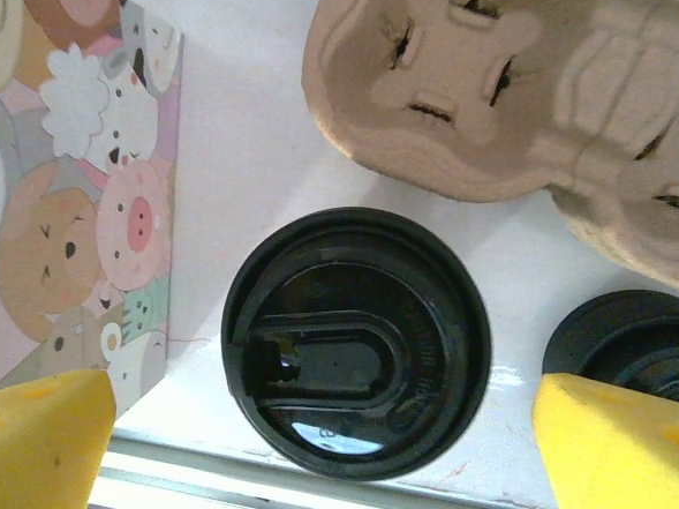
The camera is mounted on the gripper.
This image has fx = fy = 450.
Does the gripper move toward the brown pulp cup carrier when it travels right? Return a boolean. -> True
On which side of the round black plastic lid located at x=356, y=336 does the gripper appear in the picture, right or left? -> Left.
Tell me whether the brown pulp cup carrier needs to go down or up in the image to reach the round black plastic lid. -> Down.
